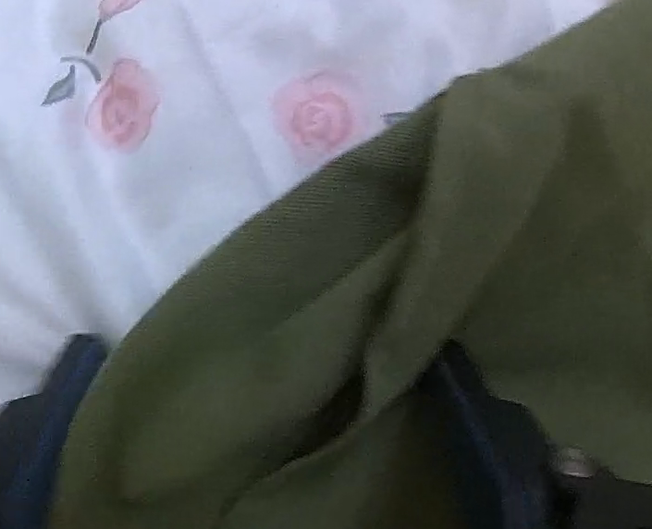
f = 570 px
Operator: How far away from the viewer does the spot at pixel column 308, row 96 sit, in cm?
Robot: 12.9 centimetres
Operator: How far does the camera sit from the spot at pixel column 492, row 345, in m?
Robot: 0.096 metres
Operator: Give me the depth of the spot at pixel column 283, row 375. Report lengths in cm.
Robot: 8.9 centimetres
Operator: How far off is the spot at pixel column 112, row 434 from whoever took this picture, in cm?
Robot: 8.6 centimetres
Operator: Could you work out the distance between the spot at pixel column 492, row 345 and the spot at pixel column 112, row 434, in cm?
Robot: 6.5 centimetres
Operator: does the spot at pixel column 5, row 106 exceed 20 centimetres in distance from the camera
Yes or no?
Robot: no
